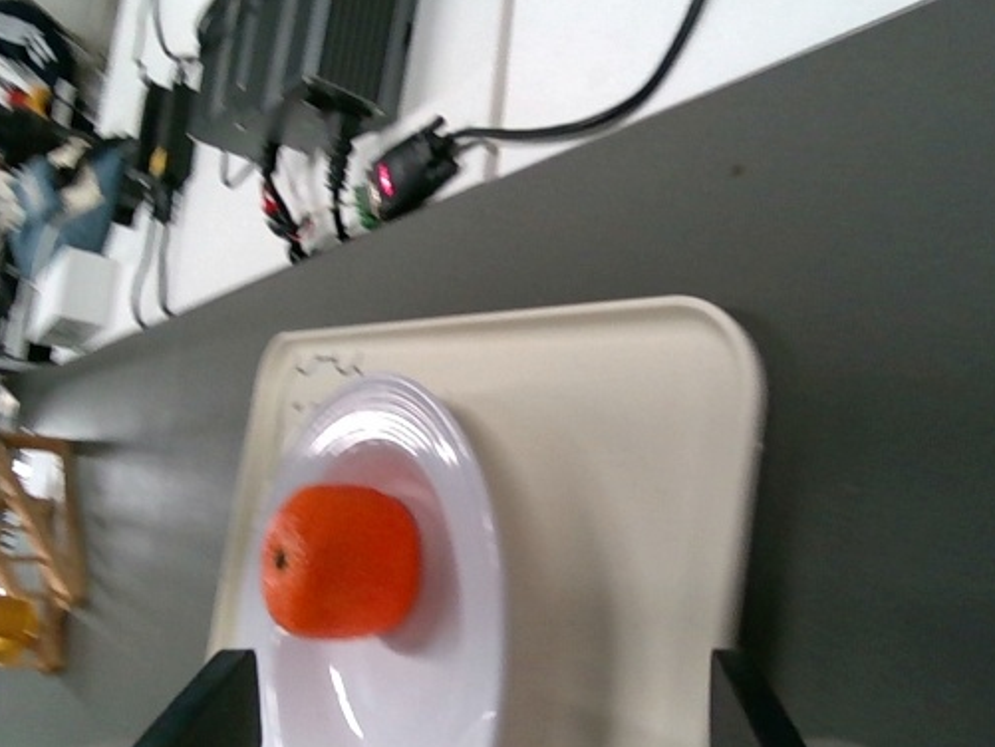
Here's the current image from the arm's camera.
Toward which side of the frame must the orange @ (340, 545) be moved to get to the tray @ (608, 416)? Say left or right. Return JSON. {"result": "right"}
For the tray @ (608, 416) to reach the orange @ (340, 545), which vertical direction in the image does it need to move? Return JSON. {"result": "down"}
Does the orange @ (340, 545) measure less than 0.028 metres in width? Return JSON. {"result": false}
